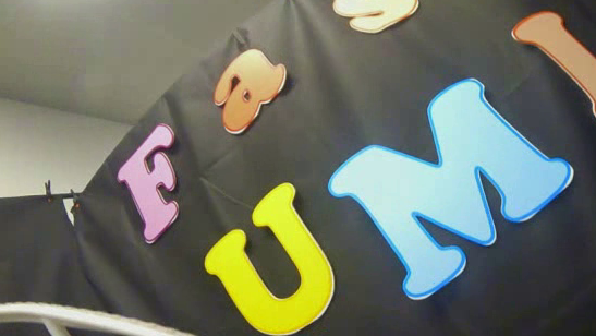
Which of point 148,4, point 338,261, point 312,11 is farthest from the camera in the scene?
point 148,4

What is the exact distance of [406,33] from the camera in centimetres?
66.1

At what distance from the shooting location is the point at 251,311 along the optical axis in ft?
2.08

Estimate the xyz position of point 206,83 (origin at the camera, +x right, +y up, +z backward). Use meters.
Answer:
(-0.268, 0.269, -0.945)

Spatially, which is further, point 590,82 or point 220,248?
point 220,248

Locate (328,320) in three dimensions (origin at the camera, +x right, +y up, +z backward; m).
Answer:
(0.040, -0.286, -0.532)

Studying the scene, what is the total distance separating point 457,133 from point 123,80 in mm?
2041

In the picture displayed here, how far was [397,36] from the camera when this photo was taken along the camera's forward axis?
2.204 feet

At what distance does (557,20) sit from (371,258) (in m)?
0.64

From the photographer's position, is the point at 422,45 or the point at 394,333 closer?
the point at 394,333

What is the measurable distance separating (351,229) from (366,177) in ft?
0.33

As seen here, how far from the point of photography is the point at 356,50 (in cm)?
71.3

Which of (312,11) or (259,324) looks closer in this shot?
(259,324)

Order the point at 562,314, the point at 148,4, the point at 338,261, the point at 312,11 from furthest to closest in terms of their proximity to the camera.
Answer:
the point at 148,4, the point at 312,11, the point at 338,261, the point at 562,314

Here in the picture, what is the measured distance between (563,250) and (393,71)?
0.47 metres

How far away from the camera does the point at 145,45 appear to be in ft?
5.75

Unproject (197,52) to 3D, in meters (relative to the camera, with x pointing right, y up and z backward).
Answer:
(-0.636, 0.777, -1.950)

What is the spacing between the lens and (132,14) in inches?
60.15

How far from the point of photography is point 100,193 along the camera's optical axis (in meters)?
1.00

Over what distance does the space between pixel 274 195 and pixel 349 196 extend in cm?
17.0

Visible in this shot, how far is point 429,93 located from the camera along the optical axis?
0.57m

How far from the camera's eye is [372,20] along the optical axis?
28.83 inches

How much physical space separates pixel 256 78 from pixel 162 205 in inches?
16.81
